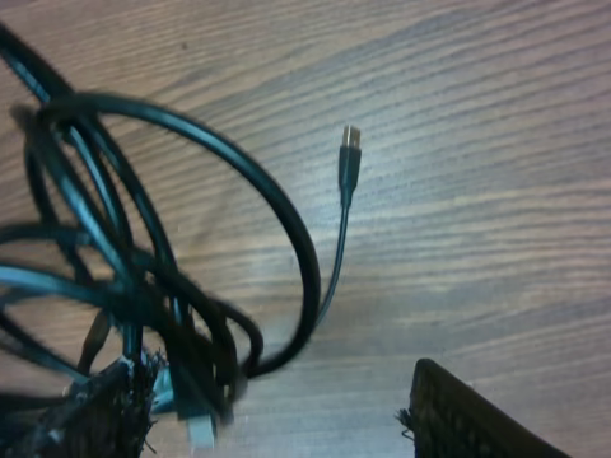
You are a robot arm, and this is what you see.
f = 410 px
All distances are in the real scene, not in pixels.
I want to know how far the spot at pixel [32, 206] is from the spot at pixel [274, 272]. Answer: About 183 millimetres apart.
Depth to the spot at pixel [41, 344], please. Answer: Roughly 274 millimetres.
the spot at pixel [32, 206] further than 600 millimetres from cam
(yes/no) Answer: No.
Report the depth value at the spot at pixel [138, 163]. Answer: That's 281 millimetres.
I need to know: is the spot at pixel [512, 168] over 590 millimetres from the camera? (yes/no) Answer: No.
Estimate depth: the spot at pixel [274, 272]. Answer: Looks like 268 millimetres.
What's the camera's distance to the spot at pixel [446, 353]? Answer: About 256 millimetres.
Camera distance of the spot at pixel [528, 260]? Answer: Somewhere near 254 millimetres.
